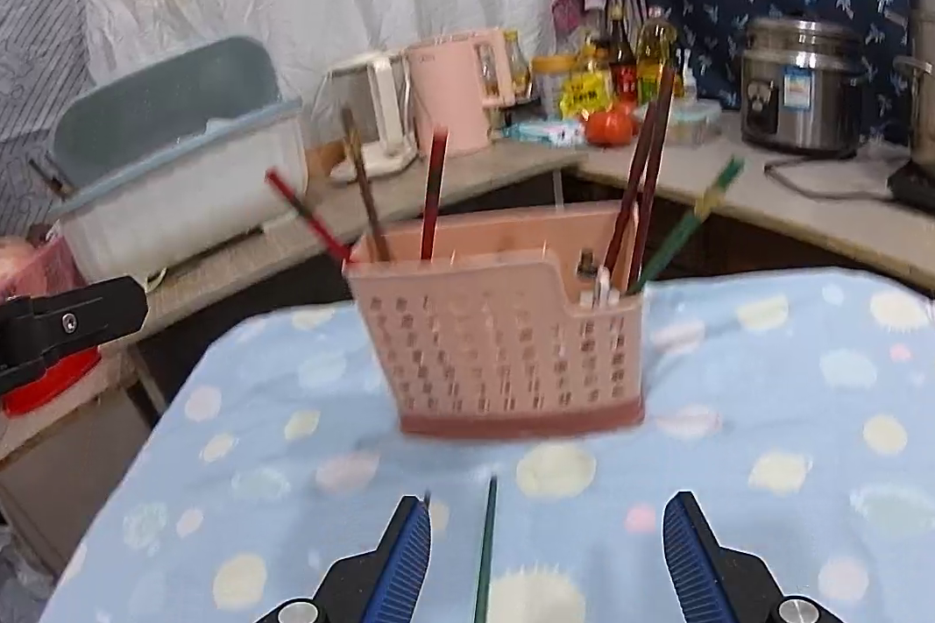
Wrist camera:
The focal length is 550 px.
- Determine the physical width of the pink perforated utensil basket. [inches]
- 7.1 inches
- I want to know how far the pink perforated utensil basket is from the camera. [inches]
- 13.5 inches
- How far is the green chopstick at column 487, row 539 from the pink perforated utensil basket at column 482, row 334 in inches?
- 5.0 inches
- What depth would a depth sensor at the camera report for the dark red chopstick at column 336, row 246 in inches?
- 12.3 inches
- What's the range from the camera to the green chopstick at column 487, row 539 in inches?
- 12.7 inches
